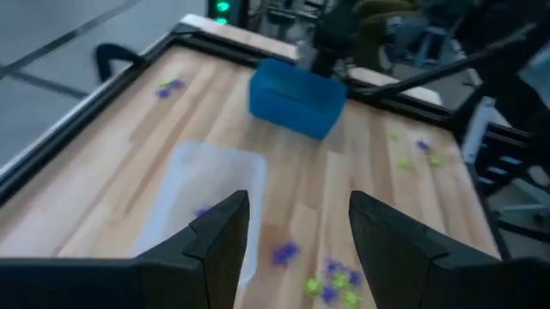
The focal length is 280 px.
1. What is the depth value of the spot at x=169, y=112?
0.518 metres.
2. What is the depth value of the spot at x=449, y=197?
0.534 metres.
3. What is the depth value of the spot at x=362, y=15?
0.564 metres.
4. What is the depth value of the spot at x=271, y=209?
0.428 metres.
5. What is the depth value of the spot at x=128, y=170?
0.415 metres.
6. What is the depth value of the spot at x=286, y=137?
0.544 metres.
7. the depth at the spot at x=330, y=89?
0.590 metres.
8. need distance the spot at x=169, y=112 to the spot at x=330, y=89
0.327 metres.
